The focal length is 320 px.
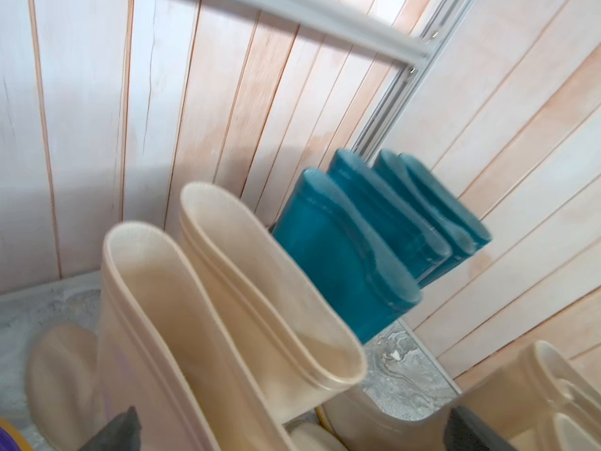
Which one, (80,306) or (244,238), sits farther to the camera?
(80,306)

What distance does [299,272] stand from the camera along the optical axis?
21.5 centimetres

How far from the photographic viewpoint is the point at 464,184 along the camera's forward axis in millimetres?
595

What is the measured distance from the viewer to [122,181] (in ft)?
1.302

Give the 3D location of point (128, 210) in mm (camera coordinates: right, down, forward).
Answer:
(-237, -19, 429)

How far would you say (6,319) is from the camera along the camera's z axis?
1.144 feet

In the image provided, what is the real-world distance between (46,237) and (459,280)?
682mm

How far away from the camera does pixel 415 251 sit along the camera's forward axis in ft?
1.085

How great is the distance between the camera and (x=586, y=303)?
1.664 feet

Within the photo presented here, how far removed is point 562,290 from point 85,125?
714mm

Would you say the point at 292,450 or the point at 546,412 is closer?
the point at 292,450

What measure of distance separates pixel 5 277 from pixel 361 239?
0.429m

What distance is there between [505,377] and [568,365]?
0.056 meters

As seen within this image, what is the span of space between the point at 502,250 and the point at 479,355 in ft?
0.684

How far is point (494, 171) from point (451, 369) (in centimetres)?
39.4

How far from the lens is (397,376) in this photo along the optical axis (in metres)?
0.539

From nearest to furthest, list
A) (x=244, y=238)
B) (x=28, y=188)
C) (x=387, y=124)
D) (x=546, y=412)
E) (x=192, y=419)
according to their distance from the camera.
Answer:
(x=192, y=419) < (x=244, y=238) < (x=546, y=412) < (x=28, y=188) < (x=387, y=124)

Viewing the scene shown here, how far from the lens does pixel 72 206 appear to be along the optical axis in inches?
14.71

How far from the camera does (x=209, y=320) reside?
162 mm

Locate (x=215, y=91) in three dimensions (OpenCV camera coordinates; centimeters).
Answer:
(-10.7, -15.5, 39.9)

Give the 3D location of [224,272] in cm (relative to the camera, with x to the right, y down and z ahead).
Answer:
(-4.6, 2.7, 19.0)

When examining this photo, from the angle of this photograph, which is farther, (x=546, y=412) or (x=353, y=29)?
(x=353, y=29)

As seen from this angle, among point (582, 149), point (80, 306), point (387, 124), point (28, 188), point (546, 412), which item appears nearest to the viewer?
point (546, 412)
